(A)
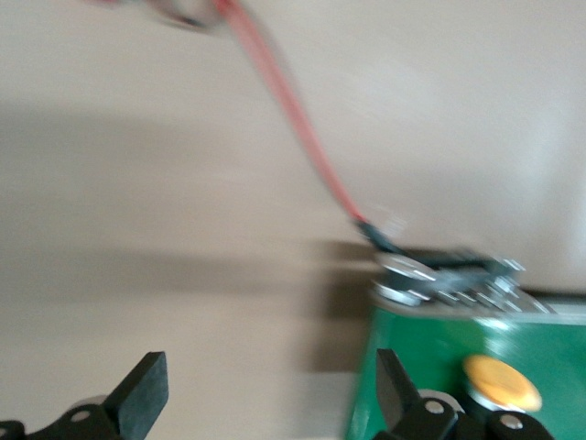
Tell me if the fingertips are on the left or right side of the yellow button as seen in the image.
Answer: Left
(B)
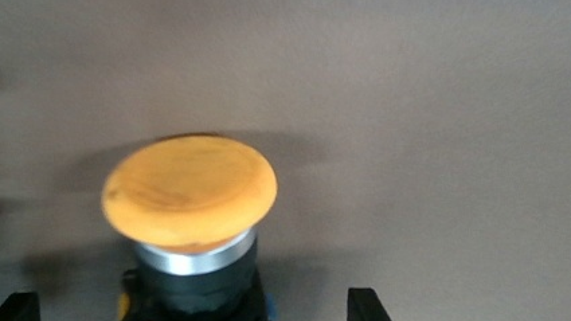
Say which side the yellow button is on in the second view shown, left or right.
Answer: Left
